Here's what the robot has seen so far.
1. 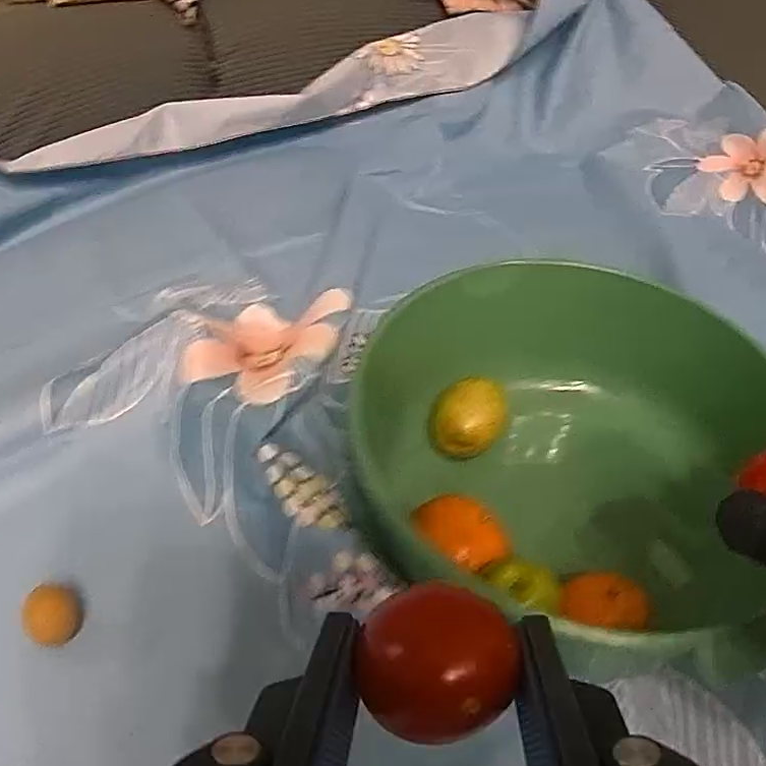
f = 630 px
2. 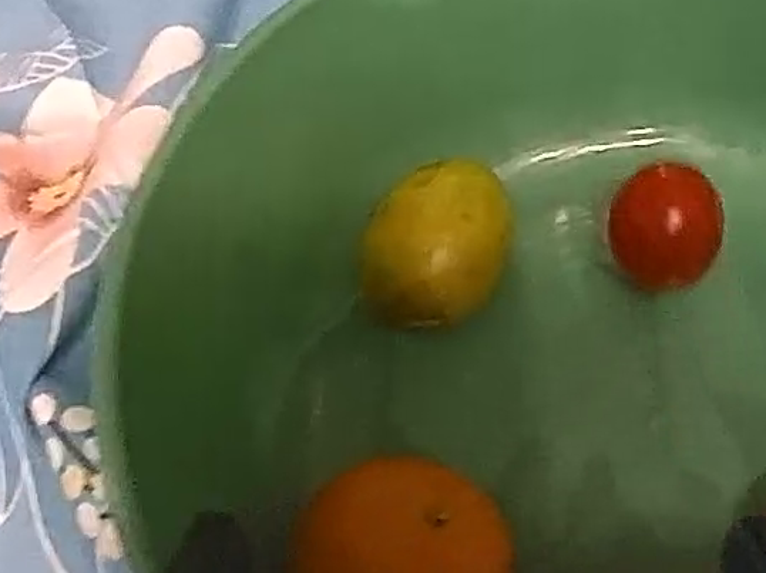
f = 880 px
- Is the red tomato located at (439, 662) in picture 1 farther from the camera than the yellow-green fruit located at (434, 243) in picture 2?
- no
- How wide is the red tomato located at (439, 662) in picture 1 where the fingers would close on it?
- around 2.9 cm
